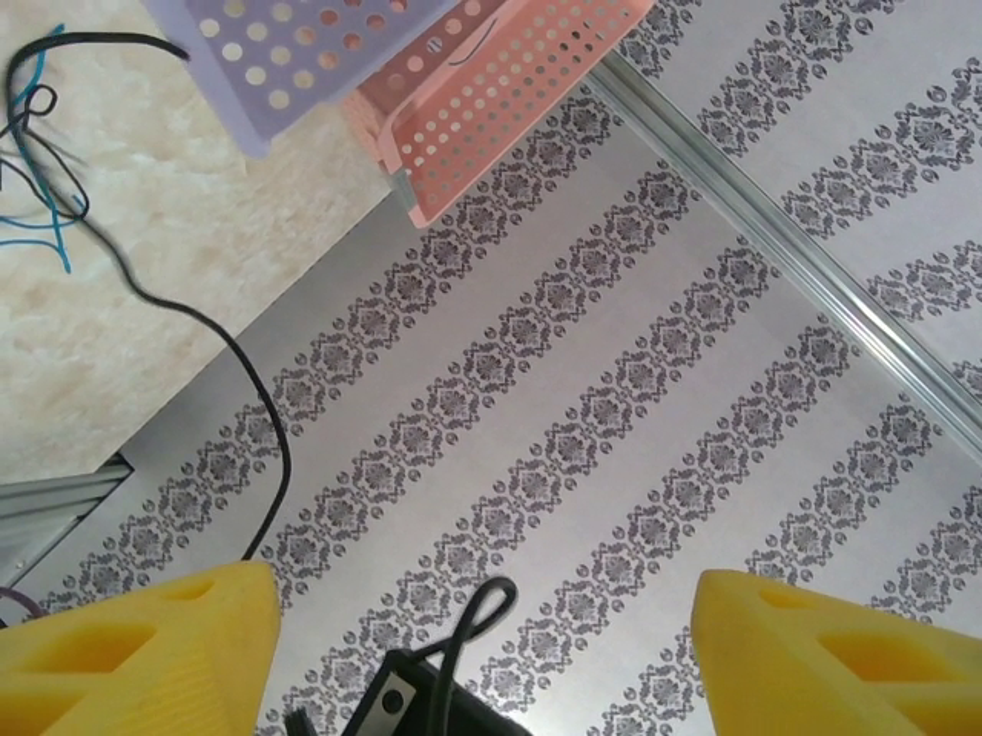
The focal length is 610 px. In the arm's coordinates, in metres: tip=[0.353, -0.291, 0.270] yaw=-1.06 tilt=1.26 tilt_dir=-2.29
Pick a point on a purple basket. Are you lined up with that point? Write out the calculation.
Purple basket: pixel (267, 60)
Spot straight below the gripper: above the picture
Gap right in the picture ≈ 0.058 m
Gap up in the picture ≈ -0.176 m
Picture right, in the arm's axes = (cos(yaw), sin(yaw)) = (cos(-1.06), sin(-1.06)) = (0.489, -0.872)
Picture up, in the arm's axes = (-sin(yaw), cos(yaw)) = (0.872, 0.489)
Move = gap right × picture right + gap up × picture up = 0.058 × (0.489, -0.872) + (-0.176) × (0.872, 0.489) = (-0.125, -0.137) m
New position = tip + move = (0.353, -0.291) + (-0.125, -0.137) = (0.228, -0.428) m
Distance to move = √((-0.125)² + (-0.137)²) = 0.185 m
Lined up (within 0.02 m)? 0.185 ≥ 0.02, so no
